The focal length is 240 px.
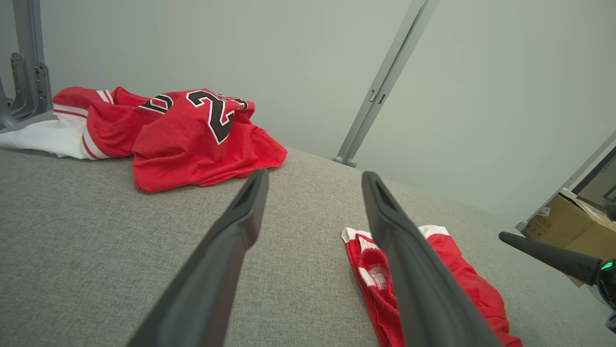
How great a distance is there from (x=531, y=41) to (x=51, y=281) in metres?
1.025

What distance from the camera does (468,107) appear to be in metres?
0.729

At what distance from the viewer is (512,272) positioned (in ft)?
1.202

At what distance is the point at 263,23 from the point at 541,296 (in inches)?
29.79

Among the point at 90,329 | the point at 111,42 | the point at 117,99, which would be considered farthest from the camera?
the point at 111,42

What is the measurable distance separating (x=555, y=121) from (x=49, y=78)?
1.536m

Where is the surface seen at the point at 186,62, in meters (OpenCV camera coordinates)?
(-0.312, -0.269, 0.600)

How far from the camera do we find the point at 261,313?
186 mm

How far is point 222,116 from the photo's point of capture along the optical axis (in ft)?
0.893

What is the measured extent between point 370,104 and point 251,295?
656 mm

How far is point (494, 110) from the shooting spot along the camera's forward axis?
731 millimetres

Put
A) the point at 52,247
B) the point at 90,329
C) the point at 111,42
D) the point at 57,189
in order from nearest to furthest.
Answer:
the point at 90,329
the point at 52,247
the point at 57,189
the point at 111,42

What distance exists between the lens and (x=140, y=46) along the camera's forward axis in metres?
0.570

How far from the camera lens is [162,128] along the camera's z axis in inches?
9.43

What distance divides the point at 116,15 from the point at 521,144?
1.257 meters

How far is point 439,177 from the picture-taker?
86.5cm

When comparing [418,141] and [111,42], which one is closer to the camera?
[111,42]

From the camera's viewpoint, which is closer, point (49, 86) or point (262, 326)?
point (262, 326)

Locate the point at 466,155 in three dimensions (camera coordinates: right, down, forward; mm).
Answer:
(560, -37, 818)

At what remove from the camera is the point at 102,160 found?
247 millimetres

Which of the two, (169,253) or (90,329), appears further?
(169,253)

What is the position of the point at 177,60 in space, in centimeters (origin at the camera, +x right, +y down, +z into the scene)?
(-33.4, -27.2, 59.6)

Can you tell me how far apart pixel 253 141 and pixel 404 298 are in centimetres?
29.9
